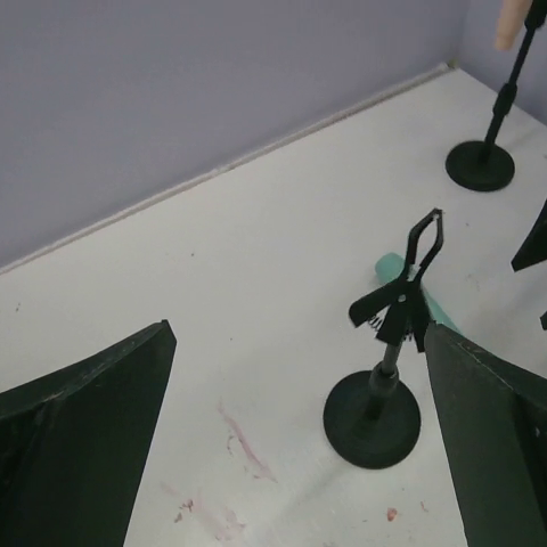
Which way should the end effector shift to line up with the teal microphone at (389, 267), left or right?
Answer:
Right, as far as I can tell.
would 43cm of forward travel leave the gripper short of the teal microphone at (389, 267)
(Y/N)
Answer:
N
